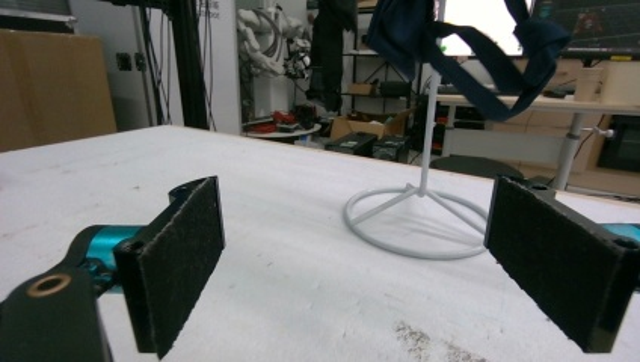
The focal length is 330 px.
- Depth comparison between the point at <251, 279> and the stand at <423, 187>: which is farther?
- The stand at <423, 187>.
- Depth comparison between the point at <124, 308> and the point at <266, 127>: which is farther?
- The point at <266, 127>.
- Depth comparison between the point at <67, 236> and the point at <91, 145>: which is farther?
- The point at <91, 145>.
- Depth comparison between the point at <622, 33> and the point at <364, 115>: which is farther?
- The point at <364, 115>.
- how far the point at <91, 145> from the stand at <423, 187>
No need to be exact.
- 54 cm.
